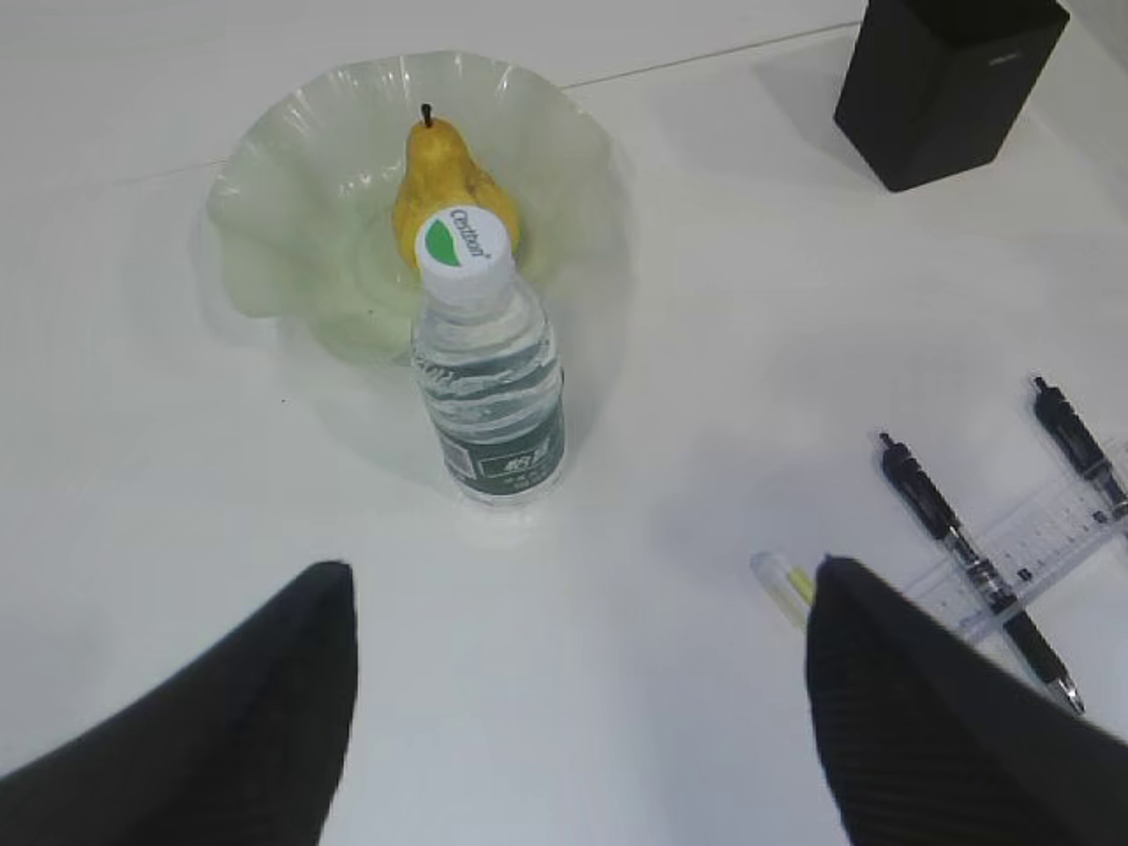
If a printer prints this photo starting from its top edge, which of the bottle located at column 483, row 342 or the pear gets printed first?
The pear.
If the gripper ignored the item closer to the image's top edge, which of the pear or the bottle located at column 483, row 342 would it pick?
The bottle.
